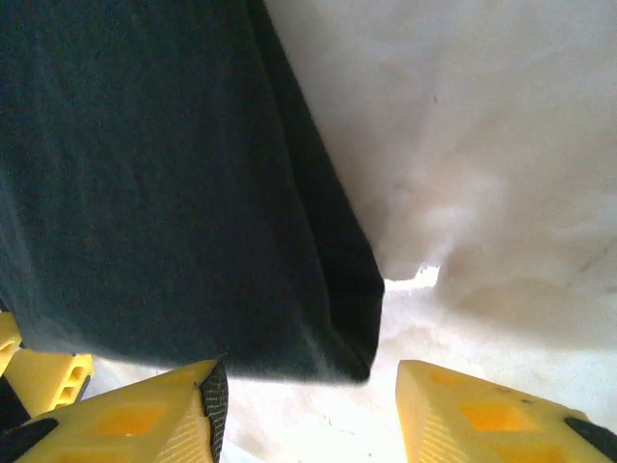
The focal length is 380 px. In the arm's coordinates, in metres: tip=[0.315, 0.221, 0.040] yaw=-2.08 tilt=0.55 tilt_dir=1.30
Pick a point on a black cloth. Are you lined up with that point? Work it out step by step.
Black cloth: at (145, 174)
Where the gripper would land: (336, 342)
Gap right in the image ≈ -0.066 m
Gap up in the image ≈ 0.034 m
Image right, in the arm's axes = (cos(yaw), sin(yaw)) = (cos(-2.08), sin(-2.08)) = (-0.487, -0.873)
Image up, in the arm's axes = (-sin(yaw), cos(yaw)) = (0.873, -0.487)
Move = gap right × image right + gap up × image up = -0.066 × (-0.487, -0.873) + 0.034 × (0.873, -0.487) = (0.062, 0.041) m
New position = tip + move = (0.315, 0.221) + (0.062, 0.041) = (0.377, 0.262) m
Distance to move = √(0.062² + 0.041²) = 0.074 m
Lined up (within 0.02 m)? 0.074 ≥ 0.02, so no
